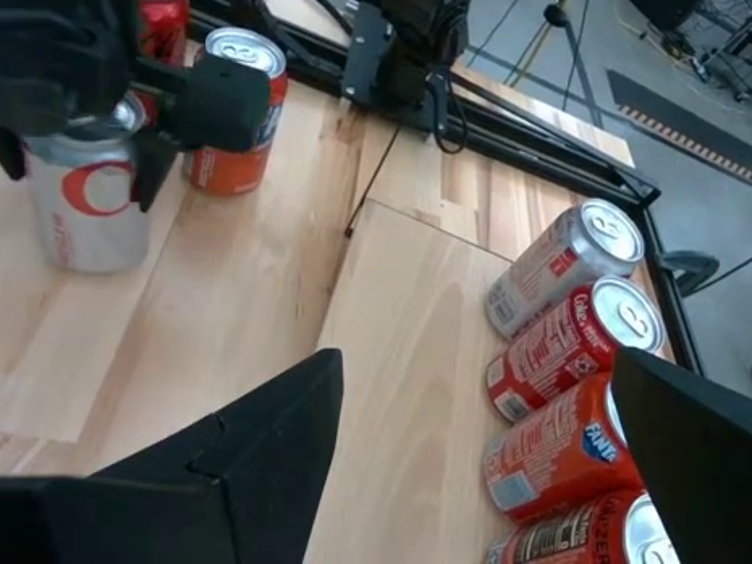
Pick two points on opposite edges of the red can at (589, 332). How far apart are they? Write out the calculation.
Actual span ≈ 12.5 cm
Edges: (487, 384), (650, 302)
Apparent span = √((650 - 487)² + (384 - 302)²) = 182 px
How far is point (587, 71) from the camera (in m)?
3.066
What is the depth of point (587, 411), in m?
0.274
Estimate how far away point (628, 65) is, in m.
3.418
